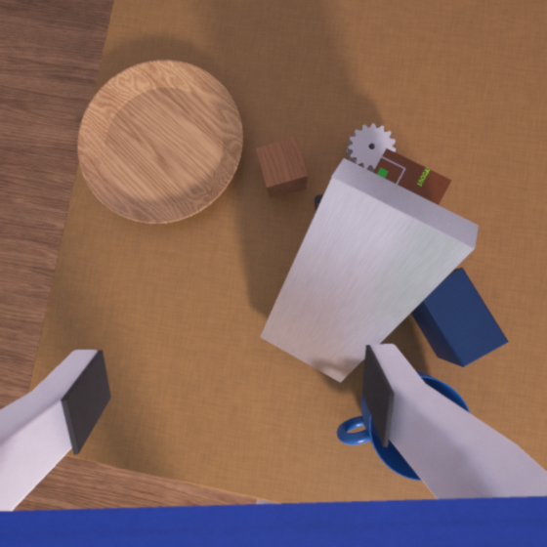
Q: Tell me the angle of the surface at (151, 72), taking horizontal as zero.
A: ~30°
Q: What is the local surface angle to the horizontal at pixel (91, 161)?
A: ~30°
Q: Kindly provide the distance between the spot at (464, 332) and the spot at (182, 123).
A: ~36.7 cm
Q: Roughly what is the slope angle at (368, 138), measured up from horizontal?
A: ~1°
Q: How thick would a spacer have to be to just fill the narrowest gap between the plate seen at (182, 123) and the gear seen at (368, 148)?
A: ~11.4 cm
